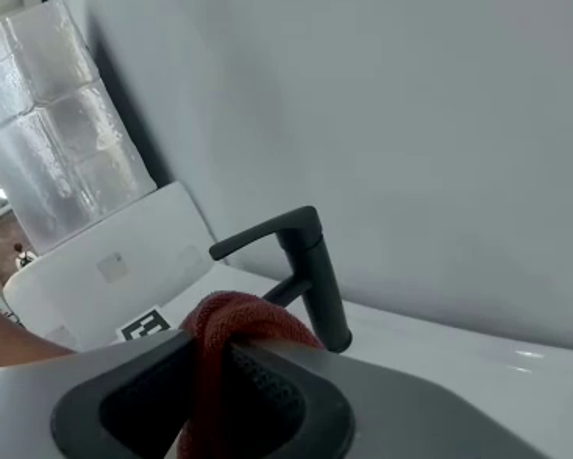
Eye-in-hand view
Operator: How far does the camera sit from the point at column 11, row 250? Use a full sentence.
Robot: Along the camera's viewing axis, the point at column 11, row 250 is 273 cm out.
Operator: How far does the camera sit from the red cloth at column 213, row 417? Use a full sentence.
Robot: Along the camera's viewing axis, the red cloth at column 213, row 417 is 9 cm out.
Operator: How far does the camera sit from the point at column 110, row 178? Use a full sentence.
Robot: Along the camera's viewing axis, the point at column 110, row 178 is 45 cm out.
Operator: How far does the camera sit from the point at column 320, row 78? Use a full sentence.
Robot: Along the camera's viewing axis, the point at column 320, row 78 is 23 cm out.
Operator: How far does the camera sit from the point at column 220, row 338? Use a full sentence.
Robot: Along the camera's viewing axis, the point at column 220, row 338 is 9 cm out.
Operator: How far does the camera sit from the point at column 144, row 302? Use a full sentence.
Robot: Along the camera's viewing axis, the point at column 144, row 302 is 46 cm out.
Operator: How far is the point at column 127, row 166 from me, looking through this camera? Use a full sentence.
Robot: The point at column 127, row 166 has a depth from the camera of 47 cm.
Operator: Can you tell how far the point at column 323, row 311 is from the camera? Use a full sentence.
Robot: The range from the camera to the point at column 323, row 311 is 23 cm.
